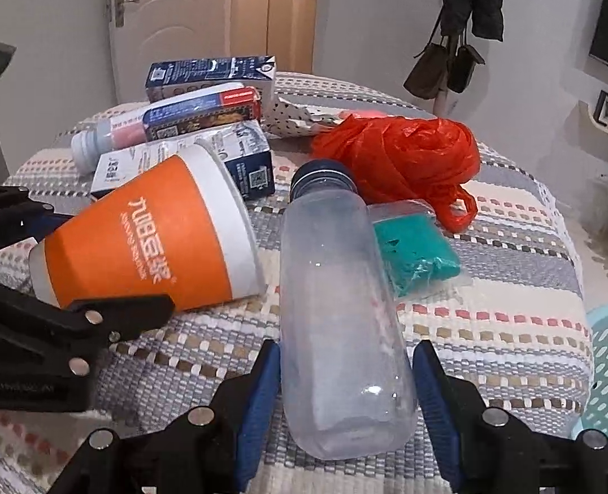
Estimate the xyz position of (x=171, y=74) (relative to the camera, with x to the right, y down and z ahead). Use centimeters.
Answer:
(-13.4, -16.8, 29.4)

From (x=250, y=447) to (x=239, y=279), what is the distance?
3.66 inches

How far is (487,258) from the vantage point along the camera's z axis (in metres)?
0.211

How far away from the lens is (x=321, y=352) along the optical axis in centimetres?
10.5

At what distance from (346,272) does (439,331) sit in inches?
3.13

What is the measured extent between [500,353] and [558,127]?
1.741 metres

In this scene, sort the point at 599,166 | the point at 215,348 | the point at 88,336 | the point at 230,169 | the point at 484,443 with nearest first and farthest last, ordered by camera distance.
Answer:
1. the point at 484,443
2. the point at 88,336
3. the point at 215,348
4. the point at 230,169
5. the point at 599,166

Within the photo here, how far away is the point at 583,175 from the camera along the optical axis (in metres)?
1.360

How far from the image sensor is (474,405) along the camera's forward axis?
7.5 cm

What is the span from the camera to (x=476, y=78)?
138.5 cm

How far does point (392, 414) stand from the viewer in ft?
0.294

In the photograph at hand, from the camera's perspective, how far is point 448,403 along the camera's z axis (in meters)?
0.077

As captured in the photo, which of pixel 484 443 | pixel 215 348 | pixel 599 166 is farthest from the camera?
pixel 599 166

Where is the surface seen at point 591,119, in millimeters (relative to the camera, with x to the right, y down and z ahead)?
(1298, -627, 1119)

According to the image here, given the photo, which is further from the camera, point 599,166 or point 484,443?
point 599,166

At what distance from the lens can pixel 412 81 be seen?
49.25 inches

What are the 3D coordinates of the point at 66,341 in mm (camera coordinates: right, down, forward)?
(-81, 30, 94)

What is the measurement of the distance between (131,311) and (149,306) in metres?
0.011

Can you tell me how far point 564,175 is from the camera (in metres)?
1.421

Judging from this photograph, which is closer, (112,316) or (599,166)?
(112,316)

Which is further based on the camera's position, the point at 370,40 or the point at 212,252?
the point at 370,40

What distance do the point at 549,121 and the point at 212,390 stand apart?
1.834 metres

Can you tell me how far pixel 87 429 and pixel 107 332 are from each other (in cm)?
6.5
